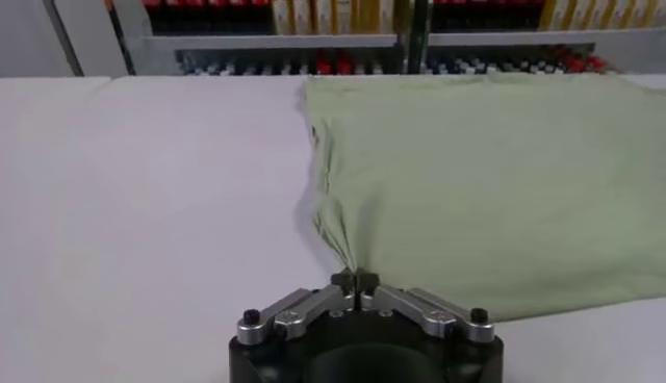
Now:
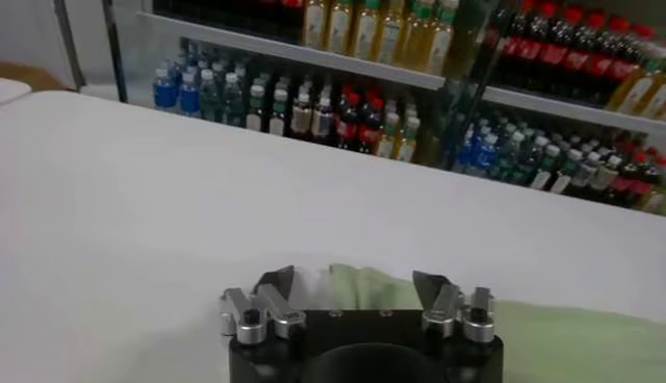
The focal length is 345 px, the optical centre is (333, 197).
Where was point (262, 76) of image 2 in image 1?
[249, 69]
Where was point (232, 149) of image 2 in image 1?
[239, 86]
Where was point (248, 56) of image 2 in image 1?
[234, 55]
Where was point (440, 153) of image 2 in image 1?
hidden
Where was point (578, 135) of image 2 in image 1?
[527, 61]
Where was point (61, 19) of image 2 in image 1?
[73, 64]
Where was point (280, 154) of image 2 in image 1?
[268, 84]
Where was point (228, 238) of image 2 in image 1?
[247, 118]
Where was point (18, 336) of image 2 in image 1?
[163, 157]
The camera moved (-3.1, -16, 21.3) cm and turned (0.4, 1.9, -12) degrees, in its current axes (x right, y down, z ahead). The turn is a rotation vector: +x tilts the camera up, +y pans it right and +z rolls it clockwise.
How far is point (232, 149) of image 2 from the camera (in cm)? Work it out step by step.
Match in image 1: (239, 86)
Lens distortion: small
With the camera's turn undone = (239, 86) rotated by (-0.4, -1.9, 12) degrees = (252, 69)
Shift in y = 69 − 149 = -80 px
Pixels from centre = 69 − 197 = -128 px
Depth = (focal length × move down − pixels from centre × move ahead) ÷ shift = (345 × (-16) − (-128) × 21.3) ÷ (-80) = (-5520 − (-2726.4)) ÷ (-80) = -2793.6 ÷ (-80) = 34.9 cm
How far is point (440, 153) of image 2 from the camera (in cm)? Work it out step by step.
Match in image 1: hidden, so can't triangulate
Depth ≈ 104.5 cm
